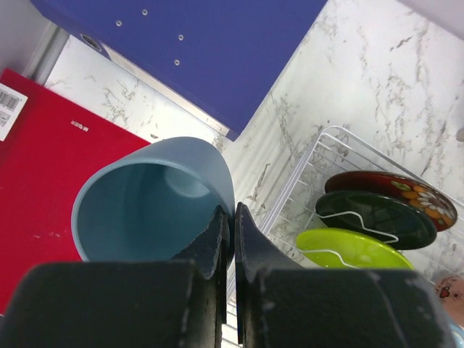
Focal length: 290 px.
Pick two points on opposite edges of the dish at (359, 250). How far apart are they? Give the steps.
Real size ≈ 13.2 cm
Edge pixels: (297, 247), (394, 249)
Size in the image = √((394 − 297)² + (249 − 247)²) = 97 px
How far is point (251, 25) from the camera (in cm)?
38.2
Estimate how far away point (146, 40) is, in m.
0.348
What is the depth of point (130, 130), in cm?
41.7
